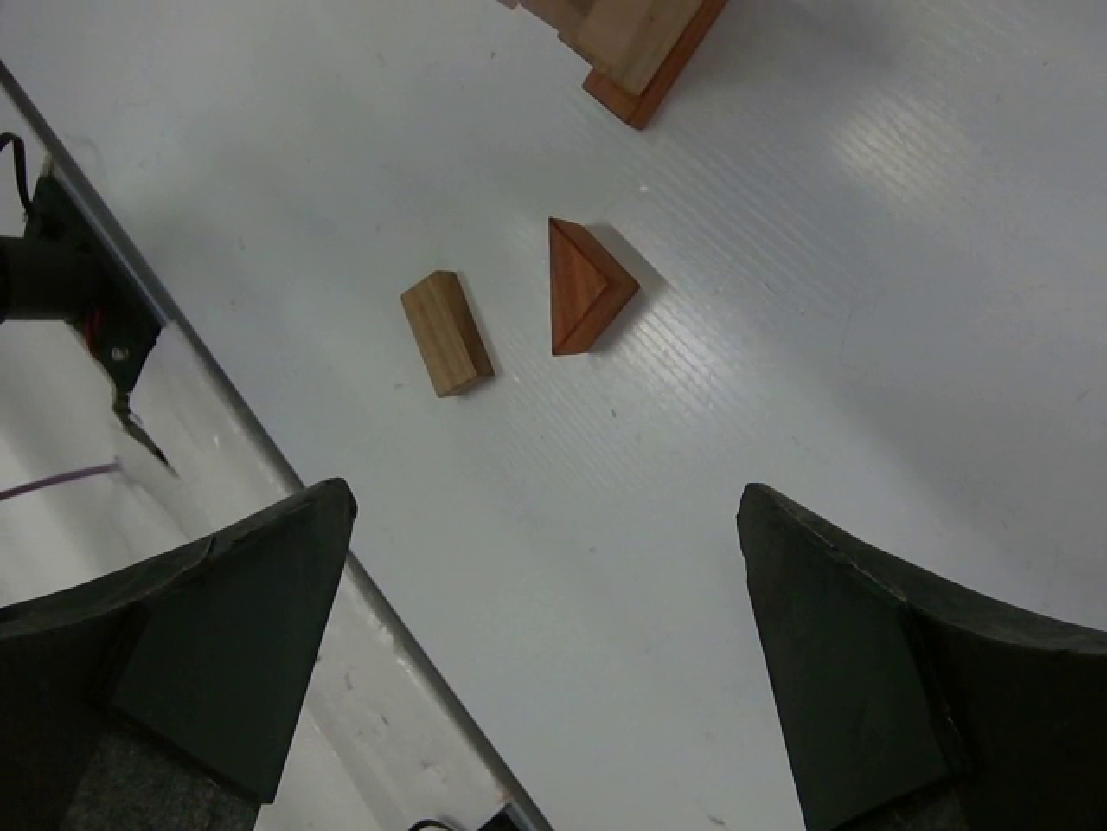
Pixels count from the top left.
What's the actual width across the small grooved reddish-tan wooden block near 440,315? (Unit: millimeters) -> approx. 32 mm
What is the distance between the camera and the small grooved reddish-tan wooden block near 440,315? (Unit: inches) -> approx. 13.7 in
